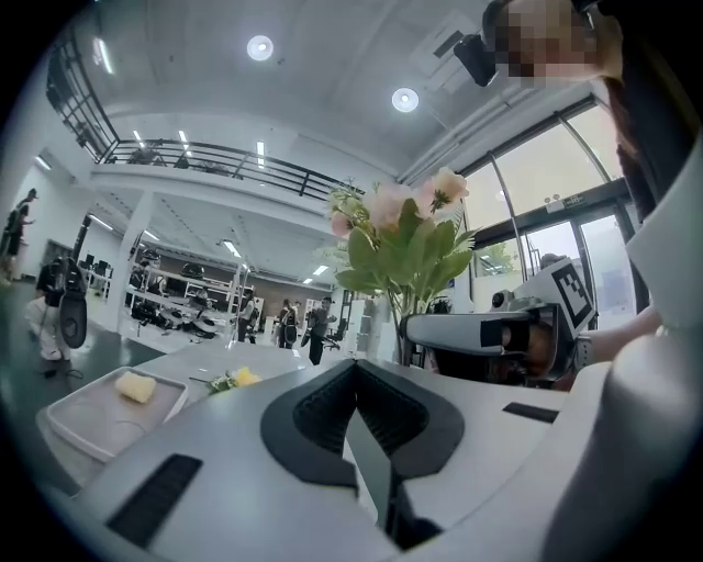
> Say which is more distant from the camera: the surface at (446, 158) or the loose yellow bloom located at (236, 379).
The surface at (446, 158).
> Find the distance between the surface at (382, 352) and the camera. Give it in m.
3.03 m.
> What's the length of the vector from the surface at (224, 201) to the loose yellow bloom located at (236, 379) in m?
2.68 m.
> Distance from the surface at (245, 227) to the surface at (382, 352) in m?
3.82 m.
